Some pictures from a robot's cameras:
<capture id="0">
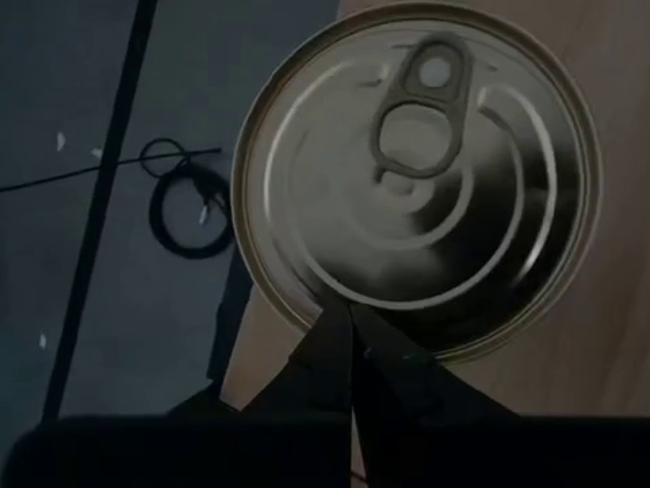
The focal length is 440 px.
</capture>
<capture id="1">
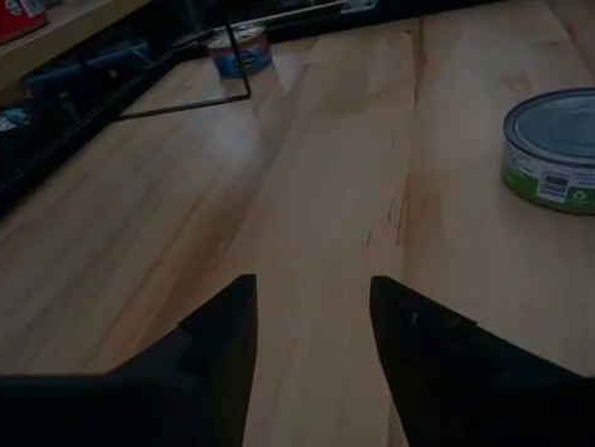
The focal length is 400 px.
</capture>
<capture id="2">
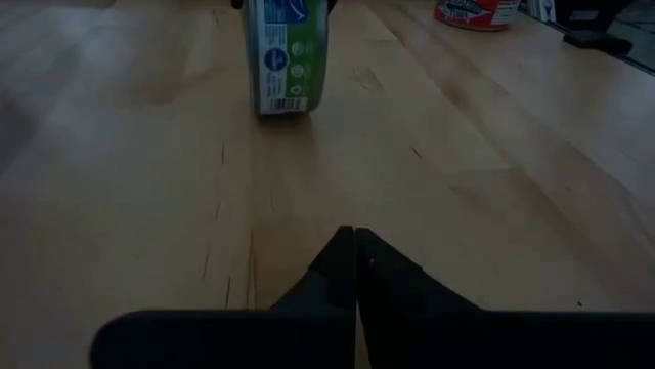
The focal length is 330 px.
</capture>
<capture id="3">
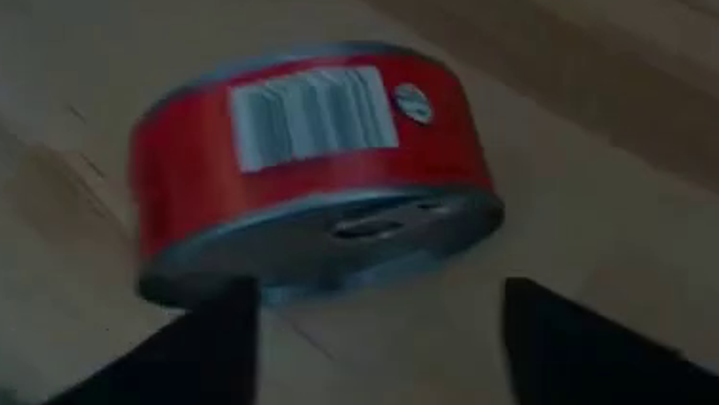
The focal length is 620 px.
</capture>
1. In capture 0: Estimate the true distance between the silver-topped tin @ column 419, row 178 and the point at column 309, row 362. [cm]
8.0 centimetres
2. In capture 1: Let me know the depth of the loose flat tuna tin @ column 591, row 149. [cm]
20.8 centimetres
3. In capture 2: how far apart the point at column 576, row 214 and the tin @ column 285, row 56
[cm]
15.4 centimetres
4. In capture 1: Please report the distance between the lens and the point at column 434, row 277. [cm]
21.0 centimetres
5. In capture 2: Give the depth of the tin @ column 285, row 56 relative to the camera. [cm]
15.9 centimetres
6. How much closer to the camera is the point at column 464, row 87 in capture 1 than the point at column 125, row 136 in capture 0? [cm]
101.7 centimetres
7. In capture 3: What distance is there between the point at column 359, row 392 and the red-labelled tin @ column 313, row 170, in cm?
8.9 centimetres
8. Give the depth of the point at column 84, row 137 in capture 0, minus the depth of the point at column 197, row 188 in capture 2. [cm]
128.3 centimetres
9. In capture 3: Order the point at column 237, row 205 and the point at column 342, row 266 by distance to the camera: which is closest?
the point at column 237, row 205
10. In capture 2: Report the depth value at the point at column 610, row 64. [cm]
29.4 centimetres
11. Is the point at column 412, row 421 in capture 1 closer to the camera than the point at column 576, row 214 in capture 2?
yes
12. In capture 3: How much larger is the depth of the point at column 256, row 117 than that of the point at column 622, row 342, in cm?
3.9 centimetres
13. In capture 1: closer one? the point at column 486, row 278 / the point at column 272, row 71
the point at column 486, row 278
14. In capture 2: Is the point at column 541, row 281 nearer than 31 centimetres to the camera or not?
yes
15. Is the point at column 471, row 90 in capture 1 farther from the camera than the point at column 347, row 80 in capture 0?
yes
